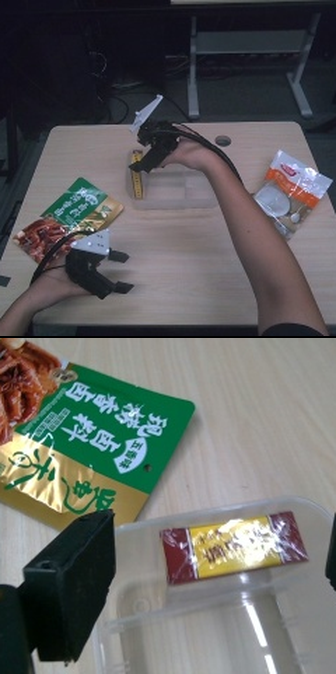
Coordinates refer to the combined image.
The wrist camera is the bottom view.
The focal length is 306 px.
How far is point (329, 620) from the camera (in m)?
0.201
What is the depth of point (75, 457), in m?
0.264
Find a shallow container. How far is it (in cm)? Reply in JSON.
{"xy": [317, 530], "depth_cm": 18.2}
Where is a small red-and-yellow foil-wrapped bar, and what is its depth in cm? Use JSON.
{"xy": [234, 547], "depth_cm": 12.3}
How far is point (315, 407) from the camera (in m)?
0.339
